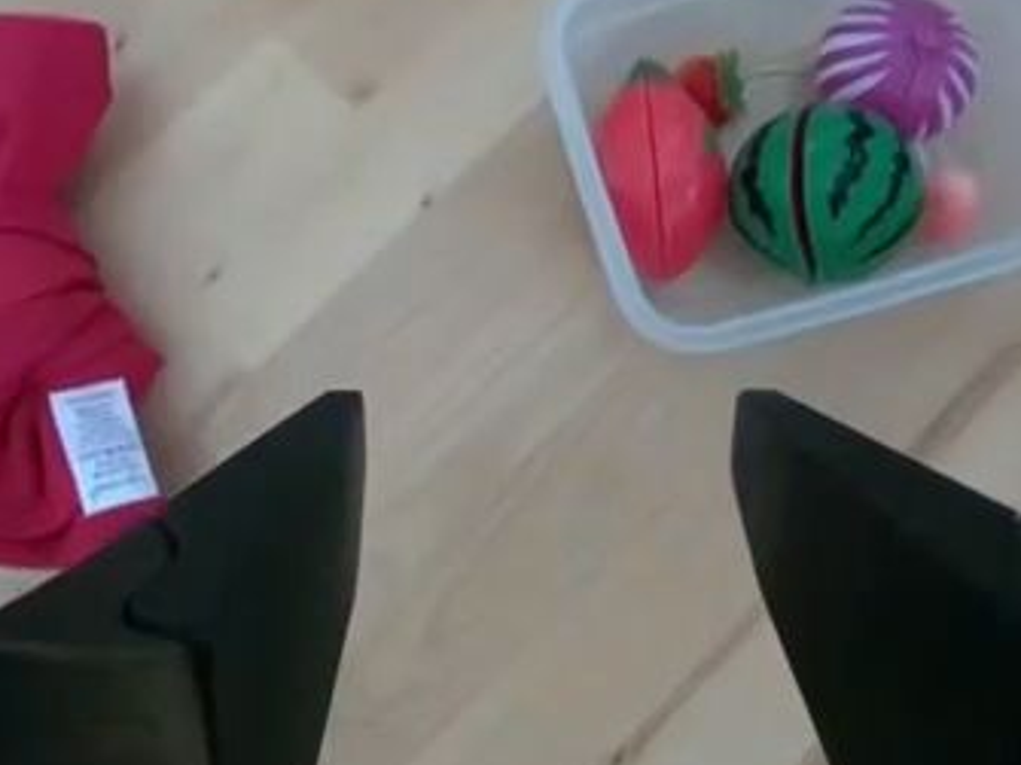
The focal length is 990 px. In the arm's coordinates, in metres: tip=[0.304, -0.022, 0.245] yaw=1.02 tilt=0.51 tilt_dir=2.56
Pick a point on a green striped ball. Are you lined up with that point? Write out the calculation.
Green striped ball: at (824, 193)
Going straight down, the gripper lands at: (486, 438)
Error right in the picture ≈ 0.106 m
Error up in the picture ≈ 0.077 m
Picture right, in the arm's axes = (cos(yaw), sin(yaw)) = (cos(1.02), sin(1.02)) = (0.523, 0.852)
Picture up, in the arm's axes = (-sin(yaw), cos(yaw)) = (-0.852, 0.523)
Move = error right * picture right + error up * picture up = 0.106 * (0.523, 0.852) + 0.077 * (-0.852, 0.523) = (-0.010, 0.131) m
New position = tip + move = (0.304, -0.022) + (-0.010, 0.131) = (0.294, 0.109) m
Distance to move = sqrt((-0.010)^2 + 0.131^2) = 0.131 m
Lined up (within 0.02 m)? 0.131 >= 0.02, so no
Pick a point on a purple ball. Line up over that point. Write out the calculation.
Purple ball: at (894, 56)
Going straight down, the gripper lands at: (486, 438)
Error right in the picture ≈ 0.139 m
Error up in the picture ≈ 0.129 m
Picture right, in the arm's axes = (cos(yaw), sin(yaw)) = (cos(1.02), sin(1.02)) = (0.523, 0.852)
Picture up, in the arm's axes = (-sin(yaw), cos(yaw)) = (-0.852, 0.523)
Move = error right * picture right + error up * picture up = 0.139 * (0.523, 0.852) + 0.129 * (-0.852, 0.523) = (-0.037, 0.186) m
New position = tip + move = (0.304, -0.022) + (-0.037, 0.186) = (0.267, 0.164) m
Distance to move = sqrt((-0.037)^2 + 0.186^2) = 0.190 m
Already lined up (within 0.02 m)? 0.190 >= 0.02, so no
